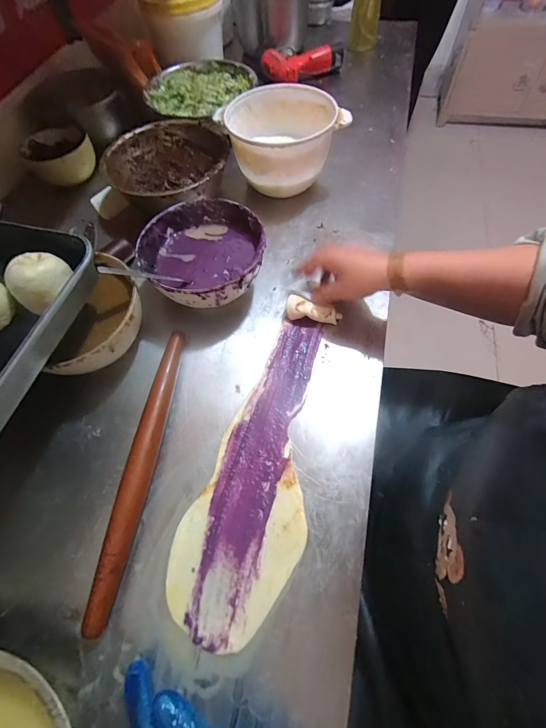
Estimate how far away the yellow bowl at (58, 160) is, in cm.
64.9
